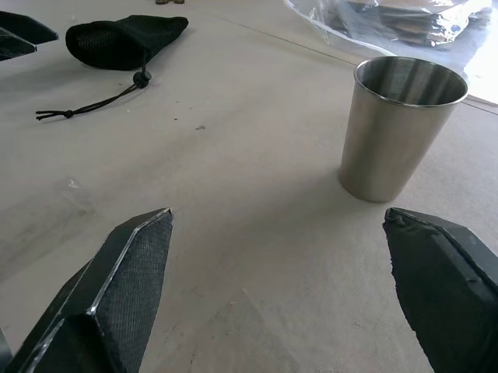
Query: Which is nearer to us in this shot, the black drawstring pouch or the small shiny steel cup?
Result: The small shiny steel cup.
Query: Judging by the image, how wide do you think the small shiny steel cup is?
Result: 2.0 inches.
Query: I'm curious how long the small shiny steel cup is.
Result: 3.5 inches.
